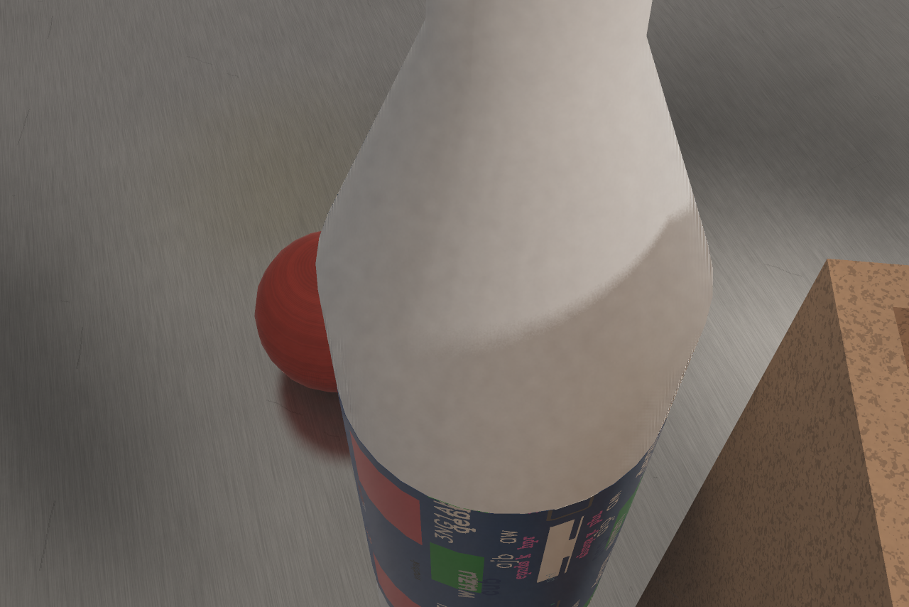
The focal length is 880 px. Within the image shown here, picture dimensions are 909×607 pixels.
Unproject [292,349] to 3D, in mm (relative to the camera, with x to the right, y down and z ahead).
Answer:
(-60, 17, 326)

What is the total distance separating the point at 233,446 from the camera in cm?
35.0

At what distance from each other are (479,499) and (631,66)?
3.50 inches

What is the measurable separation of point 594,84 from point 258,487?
261mm

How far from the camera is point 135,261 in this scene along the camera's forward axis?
405mm

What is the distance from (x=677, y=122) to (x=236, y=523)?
0.981 feet

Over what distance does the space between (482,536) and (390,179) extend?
0.086m

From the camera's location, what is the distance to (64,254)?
408 millimetres

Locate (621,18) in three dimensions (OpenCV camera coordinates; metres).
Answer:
(0.021, -0.036, 0.112)

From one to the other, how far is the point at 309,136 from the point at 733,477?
341 mm

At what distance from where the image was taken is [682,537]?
0.200 meters

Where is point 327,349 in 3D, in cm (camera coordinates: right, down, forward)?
(-4.7, 1.7, 32.3)

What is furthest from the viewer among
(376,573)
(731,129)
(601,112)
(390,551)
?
(731,129)

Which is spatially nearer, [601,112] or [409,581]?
[601,112]

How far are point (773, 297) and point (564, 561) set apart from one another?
23.3cm

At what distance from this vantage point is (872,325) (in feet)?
0.386

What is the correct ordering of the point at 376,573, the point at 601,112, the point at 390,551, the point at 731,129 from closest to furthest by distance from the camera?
the point at 601,112
the point at 390,551
the point at 376,573
the point at 731,129

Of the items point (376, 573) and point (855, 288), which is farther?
point (376, 573)

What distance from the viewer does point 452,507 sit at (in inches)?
6.98

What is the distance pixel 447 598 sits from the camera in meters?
0.225

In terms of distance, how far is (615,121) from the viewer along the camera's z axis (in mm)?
123

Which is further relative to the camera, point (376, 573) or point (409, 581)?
point (376, 573)

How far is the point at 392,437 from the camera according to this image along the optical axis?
6.53 inches
